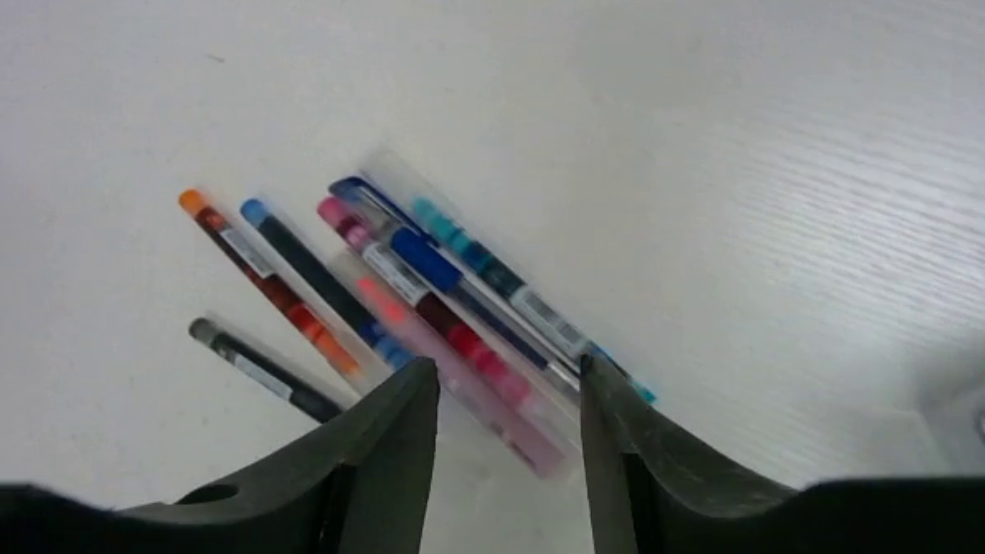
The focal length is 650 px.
<question>Forward gap along the tool axis between gripper tips and the pens seen at (413, 289)?</question>
<answer>7.1 cm.</answer>
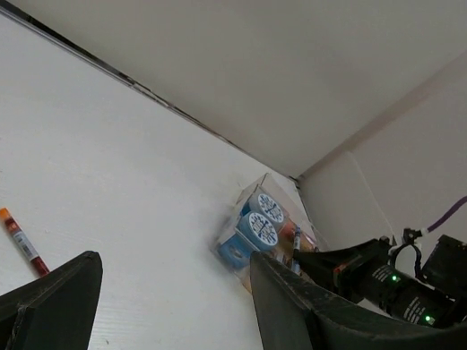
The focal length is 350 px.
<question>Forward gap along the tool axis between gripper tips and the red pen seen at (22, 242)?</question>
<answer>11.0 cm.</answer>
